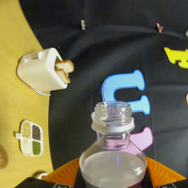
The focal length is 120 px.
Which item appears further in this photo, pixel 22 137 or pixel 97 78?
pixel 97 78

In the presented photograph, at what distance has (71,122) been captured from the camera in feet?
2.278

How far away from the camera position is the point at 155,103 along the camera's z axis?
2.304ft

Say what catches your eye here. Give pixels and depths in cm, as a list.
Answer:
- bottle [113,153]: 8.1 cm
- toaster [38,69]: 40.8 cm

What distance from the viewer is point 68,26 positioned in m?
0.929

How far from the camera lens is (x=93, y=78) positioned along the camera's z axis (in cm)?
78.8

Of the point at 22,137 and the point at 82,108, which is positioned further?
the point at 82,108

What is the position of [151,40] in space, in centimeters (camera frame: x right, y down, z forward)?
(48.5, -57.0, 90.4)

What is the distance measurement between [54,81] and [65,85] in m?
0.081

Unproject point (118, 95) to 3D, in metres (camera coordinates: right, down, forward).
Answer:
(0.154, 0.012, 0.735)

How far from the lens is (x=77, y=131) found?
0.671 m

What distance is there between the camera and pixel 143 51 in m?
0.860

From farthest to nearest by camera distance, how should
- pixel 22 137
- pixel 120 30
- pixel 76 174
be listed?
pixel 120 30
pixel 22 137
pixel 76 174

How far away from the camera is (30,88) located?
52.8cm

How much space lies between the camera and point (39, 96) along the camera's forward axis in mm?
608

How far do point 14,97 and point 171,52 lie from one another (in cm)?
116.7

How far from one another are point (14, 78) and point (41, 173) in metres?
0.455
